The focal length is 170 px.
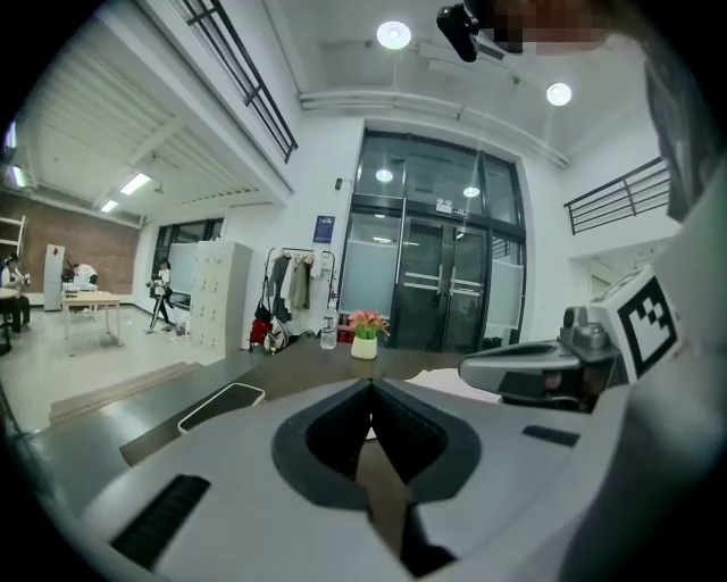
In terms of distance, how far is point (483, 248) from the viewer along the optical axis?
271.2 centimetres

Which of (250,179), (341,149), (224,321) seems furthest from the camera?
(341,149)

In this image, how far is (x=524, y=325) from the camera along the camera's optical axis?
251.8 cm

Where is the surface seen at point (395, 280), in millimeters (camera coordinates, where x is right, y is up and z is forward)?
(462, 200, 2712)

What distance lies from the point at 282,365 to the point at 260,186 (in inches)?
102.92

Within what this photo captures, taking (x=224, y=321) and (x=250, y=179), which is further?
(x=224, y=321)

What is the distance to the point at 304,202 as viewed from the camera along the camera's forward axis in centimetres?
255.1

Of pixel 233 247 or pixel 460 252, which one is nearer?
pixel 233 247

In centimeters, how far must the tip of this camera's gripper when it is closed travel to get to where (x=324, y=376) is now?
42.2

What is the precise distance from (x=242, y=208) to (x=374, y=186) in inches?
98.52

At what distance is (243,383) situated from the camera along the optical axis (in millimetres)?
337

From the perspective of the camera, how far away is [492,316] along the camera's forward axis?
2721 mm

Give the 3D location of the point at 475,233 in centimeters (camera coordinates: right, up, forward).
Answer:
(195.9, 107.1, 271.9)

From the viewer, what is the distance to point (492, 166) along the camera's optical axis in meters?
2.780

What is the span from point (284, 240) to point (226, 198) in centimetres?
171.1

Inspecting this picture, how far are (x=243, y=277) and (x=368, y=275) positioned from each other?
6.850ft

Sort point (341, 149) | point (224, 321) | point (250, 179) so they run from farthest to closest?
point (341, 149) → point (224, 321) → point (250, 179)

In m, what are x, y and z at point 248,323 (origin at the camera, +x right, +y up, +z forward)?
(-2.019, -0.523, 2.562)

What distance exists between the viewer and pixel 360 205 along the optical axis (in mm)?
2769

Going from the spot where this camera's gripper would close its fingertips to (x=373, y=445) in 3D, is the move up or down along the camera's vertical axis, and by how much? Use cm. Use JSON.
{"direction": "down", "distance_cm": 20.1}

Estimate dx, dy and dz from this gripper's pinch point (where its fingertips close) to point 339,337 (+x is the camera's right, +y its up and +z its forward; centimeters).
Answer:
(-38.1, -54.2, 213.4)

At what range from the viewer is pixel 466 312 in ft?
8.899

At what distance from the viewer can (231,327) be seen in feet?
7.439

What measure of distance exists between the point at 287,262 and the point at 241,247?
98.2 cm

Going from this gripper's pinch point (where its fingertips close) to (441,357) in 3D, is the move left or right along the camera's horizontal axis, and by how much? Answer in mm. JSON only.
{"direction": "right", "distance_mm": 345}

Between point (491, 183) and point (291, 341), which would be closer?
point (291, 341)

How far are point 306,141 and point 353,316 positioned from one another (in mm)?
3737
